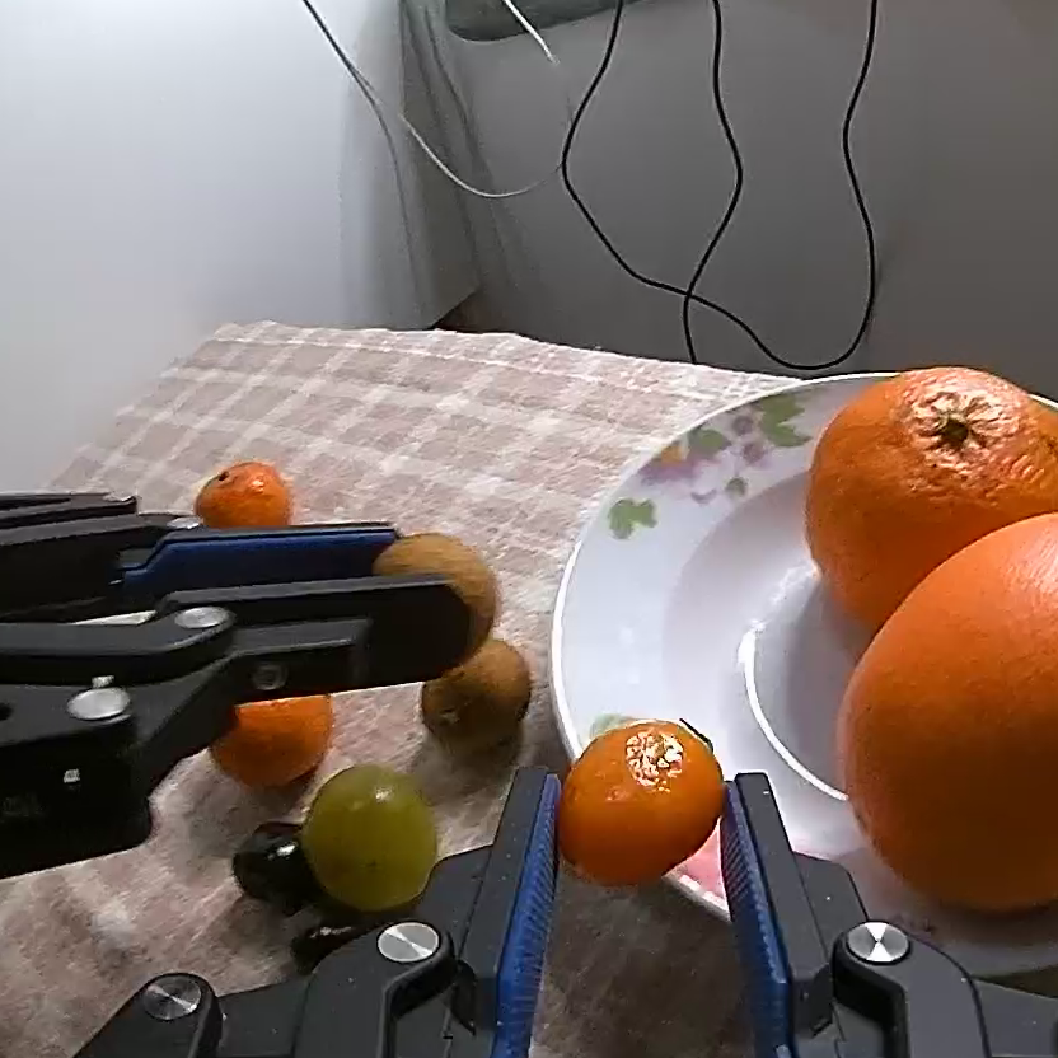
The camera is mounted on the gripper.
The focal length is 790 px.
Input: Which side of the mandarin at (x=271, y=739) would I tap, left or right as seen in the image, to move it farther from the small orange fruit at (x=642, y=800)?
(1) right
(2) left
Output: 1
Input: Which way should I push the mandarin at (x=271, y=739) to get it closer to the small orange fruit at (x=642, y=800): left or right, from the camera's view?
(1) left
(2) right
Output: 2
